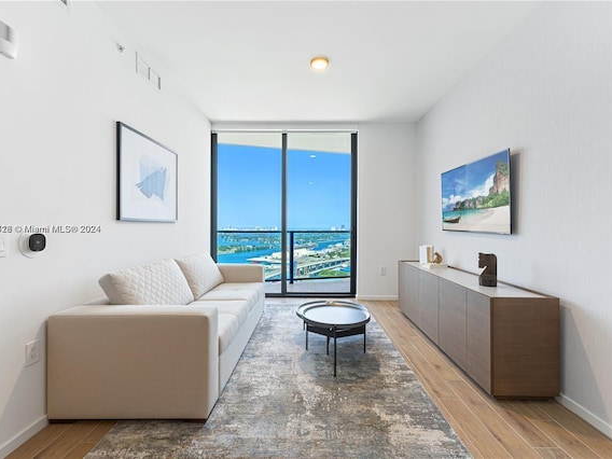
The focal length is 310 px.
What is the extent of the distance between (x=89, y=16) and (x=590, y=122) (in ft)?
10.7

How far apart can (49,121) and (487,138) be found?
3.33 m

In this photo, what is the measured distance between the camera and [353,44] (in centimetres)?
259

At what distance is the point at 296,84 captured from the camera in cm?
333

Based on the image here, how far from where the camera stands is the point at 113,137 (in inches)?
93.6

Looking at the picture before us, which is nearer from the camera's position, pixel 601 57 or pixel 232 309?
pixel 601 57

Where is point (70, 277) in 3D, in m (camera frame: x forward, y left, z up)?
(1.95, 1.49, -0.30)

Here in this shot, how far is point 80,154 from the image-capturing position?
2.03m

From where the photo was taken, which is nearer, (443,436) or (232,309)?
(443,436)

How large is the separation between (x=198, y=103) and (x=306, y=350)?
10.7ft

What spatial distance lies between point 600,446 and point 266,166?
15.4 feet

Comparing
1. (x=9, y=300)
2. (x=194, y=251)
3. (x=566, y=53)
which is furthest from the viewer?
(x=194, y=251)

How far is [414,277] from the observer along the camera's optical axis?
3.57 metres

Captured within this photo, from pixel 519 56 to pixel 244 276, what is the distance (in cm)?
341

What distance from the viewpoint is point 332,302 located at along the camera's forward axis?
317 cm

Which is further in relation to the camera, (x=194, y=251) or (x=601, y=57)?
(x=194, y=251)

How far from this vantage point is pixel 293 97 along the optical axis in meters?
3.68

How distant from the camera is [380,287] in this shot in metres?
4.75

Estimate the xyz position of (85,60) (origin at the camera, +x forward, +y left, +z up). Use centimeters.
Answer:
(208, 149, 114)

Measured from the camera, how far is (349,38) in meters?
2.51

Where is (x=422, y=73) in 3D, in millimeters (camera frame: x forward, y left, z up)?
(3151, -1202, 1599)

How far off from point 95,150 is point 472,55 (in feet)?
10.6

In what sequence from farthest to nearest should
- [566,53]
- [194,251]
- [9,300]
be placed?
[194,251] → [566,53] → [9,300]
